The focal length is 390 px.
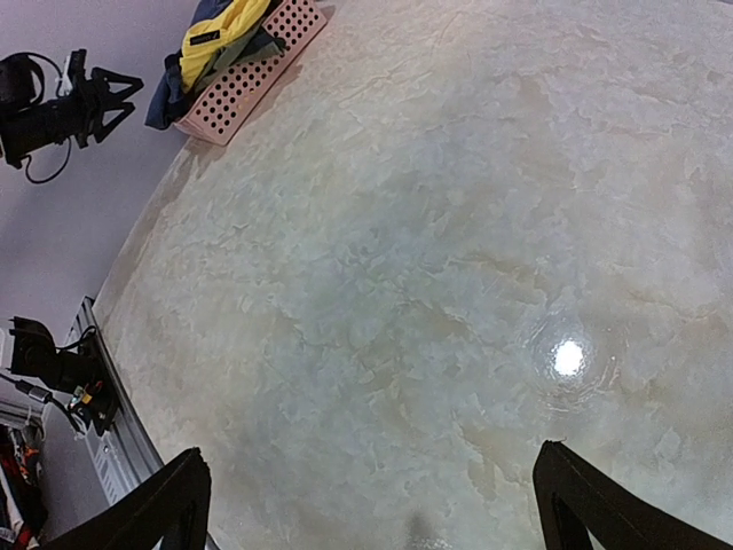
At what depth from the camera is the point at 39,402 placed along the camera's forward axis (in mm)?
586

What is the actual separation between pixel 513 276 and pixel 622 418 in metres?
0.116

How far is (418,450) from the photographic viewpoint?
9.19 inches

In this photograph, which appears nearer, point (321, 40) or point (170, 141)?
point (321, 40)

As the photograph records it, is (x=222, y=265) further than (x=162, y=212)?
No

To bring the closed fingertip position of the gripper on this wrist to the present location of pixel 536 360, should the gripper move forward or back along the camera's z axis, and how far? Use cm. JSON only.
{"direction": "forward", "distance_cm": 12.7}

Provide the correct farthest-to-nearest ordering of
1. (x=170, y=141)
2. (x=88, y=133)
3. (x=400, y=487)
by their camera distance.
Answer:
(x=170, y=141) > (x=88, y=133) > (x=400, y=487)

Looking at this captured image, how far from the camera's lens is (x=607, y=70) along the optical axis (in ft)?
0.871

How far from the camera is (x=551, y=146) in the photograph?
26.9 cm

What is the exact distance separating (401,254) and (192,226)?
0.320m

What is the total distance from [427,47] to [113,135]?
0.543 metres

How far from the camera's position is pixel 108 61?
0.496m

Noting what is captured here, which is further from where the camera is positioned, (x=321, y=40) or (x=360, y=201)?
(x=321, y=40)

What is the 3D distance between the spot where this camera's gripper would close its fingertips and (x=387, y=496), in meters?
0.166

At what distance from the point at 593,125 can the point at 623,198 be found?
0.071 m

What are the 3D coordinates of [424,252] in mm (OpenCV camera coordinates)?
(42, -16, 290)

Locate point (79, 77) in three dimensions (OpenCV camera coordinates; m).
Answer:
(-0.372, -0.253, 0.363)

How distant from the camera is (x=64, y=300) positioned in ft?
1.940

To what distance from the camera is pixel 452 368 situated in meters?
0.245

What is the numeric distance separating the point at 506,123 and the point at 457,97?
6.4 centimetres

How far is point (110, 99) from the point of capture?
0.395 m

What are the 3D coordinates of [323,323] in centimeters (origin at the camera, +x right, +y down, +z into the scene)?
(-3.6, 4.0, 31.1)

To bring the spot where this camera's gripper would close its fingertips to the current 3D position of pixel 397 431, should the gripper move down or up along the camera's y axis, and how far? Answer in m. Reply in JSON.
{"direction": "down", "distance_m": 0.052}

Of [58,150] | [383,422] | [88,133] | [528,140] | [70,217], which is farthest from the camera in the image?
[70,217]

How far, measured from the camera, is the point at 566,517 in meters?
0.077

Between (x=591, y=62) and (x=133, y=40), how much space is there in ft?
2.266

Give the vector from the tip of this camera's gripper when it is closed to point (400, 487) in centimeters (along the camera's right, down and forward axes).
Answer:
(2.0, 8.6, 13.5)
